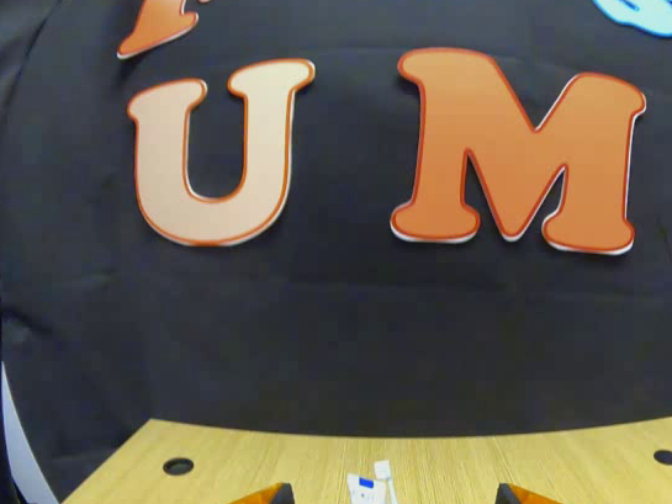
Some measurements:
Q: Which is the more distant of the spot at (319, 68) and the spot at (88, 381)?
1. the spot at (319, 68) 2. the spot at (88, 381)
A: 2
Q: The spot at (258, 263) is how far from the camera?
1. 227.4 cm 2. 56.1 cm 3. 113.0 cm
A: 2
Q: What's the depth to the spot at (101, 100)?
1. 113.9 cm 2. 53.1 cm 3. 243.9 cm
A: 2
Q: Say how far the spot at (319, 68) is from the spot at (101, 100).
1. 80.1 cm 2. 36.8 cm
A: 2
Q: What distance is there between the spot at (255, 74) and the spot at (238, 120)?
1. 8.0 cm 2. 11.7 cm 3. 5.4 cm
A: 1
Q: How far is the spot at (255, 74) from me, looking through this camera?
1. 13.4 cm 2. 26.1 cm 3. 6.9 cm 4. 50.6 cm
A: 4
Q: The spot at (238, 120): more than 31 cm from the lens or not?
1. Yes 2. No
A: 1
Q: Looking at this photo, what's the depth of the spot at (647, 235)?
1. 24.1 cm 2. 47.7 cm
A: 2
